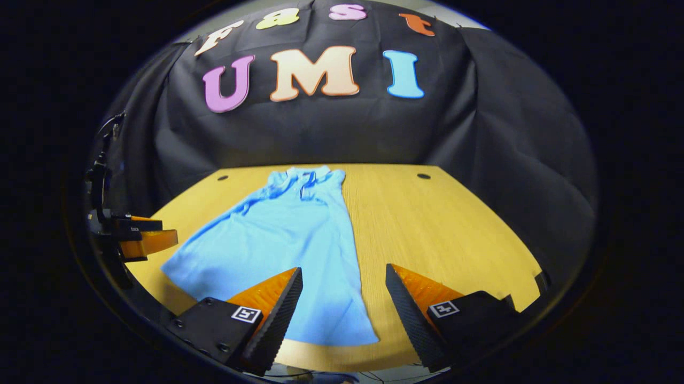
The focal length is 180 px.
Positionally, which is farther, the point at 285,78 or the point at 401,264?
the point at 285,78

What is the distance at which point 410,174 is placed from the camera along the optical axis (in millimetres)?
605

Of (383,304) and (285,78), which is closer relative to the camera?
(383,304)

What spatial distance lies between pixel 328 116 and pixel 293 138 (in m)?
0.180

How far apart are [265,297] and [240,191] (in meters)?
0.503

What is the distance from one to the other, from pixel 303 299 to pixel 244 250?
15.6cm

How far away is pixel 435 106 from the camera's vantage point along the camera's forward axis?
579 millimetres

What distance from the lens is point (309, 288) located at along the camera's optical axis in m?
0.208

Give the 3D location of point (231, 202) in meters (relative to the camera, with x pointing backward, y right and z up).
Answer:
(-0.425, -0.325, -0.020)

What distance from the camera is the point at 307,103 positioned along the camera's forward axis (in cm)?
57.2

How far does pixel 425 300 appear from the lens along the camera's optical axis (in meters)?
0.077

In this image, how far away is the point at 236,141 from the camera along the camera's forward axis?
61.9 centimetres

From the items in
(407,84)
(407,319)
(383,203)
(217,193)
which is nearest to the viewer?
(407,319)

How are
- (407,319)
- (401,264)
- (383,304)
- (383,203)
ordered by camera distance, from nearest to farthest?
1. (407,319)
2. (383,304)
3. (401,264)
4. (383,203)

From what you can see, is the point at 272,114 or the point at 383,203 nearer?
the point at 383,203

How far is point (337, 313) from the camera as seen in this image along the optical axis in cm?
17.0

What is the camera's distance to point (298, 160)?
711 millimetres

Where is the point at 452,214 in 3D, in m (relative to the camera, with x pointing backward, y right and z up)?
(-0.356, 0.270, -0.051)

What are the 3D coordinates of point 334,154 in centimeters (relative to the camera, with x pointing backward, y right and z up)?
(-70.2, -3.3, 20.1)

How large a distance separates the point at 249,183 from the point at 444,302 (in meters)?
0.634

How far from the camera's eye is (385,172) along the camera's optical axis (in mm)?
622

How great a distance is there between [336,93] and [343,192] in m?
0.453

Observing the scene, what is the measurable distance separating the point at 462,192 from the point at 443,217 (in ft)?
0.664
